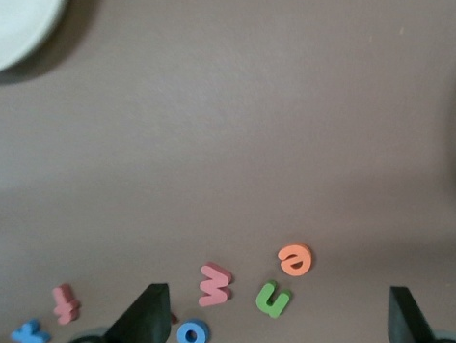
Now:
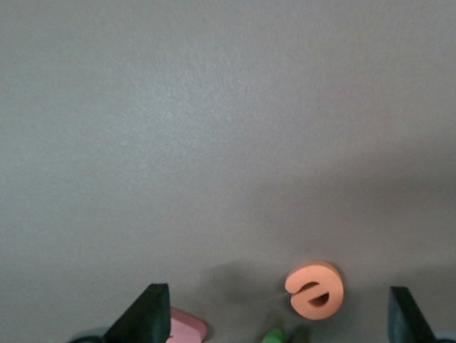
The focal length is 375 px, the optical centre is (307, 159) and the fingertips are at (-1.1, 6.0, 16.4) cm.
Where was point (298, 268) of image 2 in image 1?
[285, 246]
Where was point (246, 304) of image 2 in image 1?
[254, 264]
